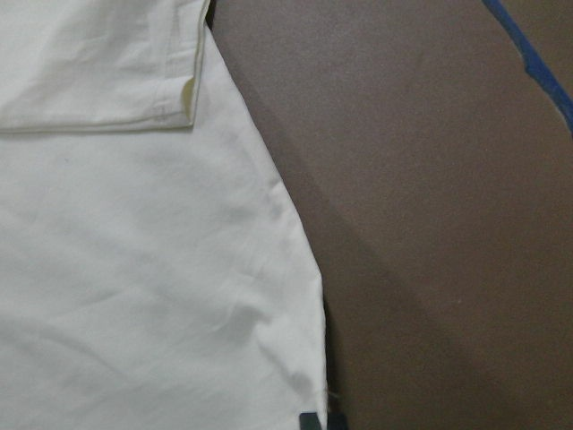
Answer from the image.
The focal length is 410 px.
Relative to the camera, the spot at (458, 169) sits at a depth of 20.2 cm.
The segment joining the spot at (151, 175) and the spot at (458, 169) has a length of 16.3 cm.
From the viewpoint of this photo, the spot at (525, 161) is 19.7 cm away.
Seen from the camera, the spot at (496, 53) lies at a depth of 21.1 cm.
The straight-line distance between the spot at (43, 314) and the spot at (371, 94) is 21.4 cm.
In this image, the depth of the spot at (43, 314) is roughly 22.7 cm.
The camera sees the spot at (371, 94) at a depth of 21.9 cm.
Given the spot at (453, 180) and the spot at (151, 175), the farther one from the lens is the spot at (151, 175).
